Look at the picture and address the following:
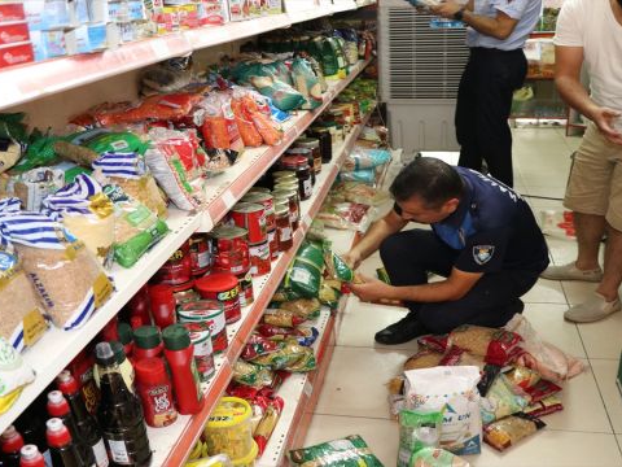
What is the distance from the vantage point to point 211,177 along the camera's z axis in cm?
208

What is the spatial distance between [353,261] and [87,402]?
71.7 inches

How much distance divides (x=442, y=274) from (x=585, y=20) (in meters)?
1.40

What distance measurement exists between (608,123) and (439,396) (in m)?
1.66

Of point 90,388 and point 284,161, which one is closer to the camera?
point 90,388

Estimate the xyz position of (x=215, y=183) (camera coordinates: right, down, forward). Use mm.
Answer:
(-301, -157, 2002)

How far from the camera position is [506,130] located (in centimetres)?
403

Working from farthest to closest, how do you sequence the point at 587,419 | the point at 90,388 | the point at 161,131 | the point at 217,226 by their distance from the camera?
the point at 587,419
the point at 217,226
the point at 161,131
the point at 90,388

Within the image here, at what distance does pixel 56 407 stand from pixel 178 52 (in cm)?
85

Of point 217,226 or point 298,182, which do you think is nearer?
point 217,226

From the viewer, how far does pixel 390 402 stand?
2.76m

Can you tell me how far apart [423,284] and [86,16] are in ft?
7.05

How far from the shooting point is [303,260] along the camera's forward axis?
284cm

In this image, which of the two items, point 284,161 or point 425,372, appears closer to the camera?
point 425,372

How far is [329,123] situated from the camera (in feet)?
13.3

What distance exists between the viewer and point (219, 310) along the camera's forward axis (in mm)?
1783

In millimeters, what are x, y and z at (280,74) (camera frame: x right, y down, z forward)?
(-147, -764, 3063)

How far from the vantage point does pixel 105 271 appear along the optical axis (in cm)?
134

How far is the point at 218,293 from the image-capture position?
6.18 ft

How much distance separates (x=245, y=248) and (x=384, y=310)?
1.62m

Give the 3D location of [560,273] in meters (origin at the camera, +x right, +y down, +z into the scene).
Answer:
(1.47, 0.23, 3.80)

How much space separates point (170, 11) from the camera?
5.41 feet

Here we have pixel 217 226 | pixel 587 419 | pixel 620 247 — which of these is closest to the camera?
pixel 217 226
